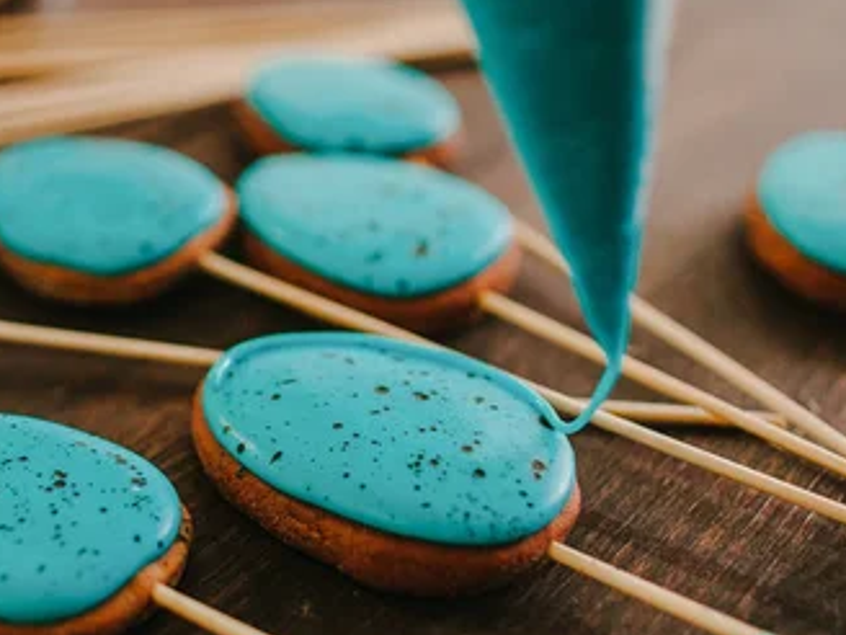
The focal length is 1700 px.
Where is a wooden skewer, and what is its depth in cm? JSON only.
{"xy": [181, 357], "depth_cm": 30.2}
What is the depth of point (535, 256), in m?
0.348
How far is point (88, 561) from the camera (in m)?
0.250
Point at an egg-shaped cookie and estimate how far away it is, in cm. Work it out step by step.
Position in the image: (388, 458)
Edges: (197, 401), (573, 514)
Span in the image = sqrt((573 - 197)^2 + (514 - 401)^2) = 393 px
Real span: about 6.2 cm
Distance = focal length * real span / span in the image = 1700 * 6.2 / 393 = 26.8 cm
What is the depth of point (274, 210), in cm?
32.7
